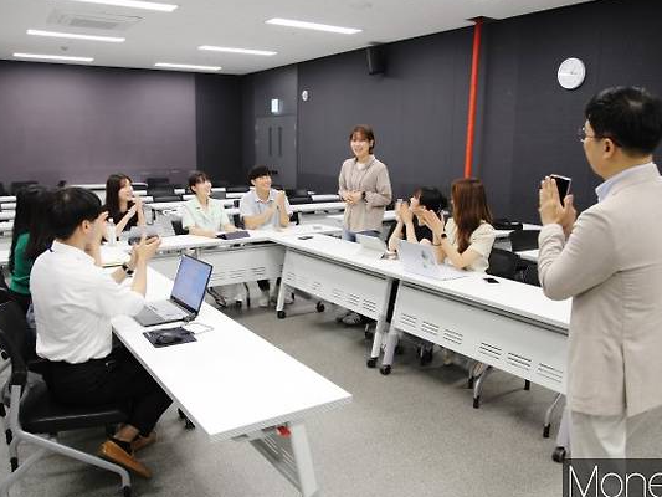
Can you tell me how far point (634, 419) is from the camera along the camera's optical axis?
5.66 feet

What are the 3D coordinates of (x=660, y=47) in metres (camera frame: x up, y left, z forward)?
(1.82, -2.98, 5.16)

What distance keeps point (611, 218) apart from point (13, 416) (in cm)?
239

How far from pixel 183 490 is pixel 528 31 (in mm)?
5895

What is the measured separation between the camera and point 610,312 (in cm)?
156

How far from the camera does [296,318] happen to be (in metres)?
5.09

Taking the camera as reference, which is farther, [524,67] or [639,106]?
[524,67]

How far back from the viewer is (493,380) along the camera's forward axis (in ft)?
12.5

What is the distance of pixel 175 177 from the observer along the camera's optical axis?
12.0 metres

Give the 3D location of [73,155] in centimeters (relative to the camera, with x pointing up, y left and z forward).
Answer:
(179, 498, 1109)

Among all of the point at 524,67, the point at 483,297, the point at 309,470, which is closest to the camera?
the point at 309,470

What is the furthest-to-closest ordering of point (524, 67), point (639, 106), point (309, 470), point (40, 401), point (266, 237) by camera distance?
point (524, 67) > point (266, 237) > point (40, 401) > point (309, 470) > point (639, 106)

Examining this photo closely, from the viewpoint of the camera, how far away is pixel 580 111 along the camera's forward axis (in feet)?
19.3

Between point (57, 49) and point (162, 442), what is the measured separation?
26.8 feet

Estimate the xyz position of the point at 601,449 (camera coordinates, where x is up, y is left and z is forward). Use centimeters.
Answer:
(-59, -80, 167)

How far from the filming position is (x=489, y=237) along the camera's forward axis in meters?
3.56

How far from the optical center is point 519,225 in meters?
5.83

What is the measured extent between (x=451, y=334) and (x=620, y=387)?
187 cm

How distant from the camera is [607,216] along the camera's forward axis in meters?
1.48

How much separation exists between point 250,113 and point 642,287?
11.5 m

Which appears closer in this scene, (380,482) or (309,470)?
(309,470)

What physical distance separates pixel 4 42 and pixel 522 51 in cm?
737

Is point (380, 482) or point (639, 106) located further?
point (380, 482)
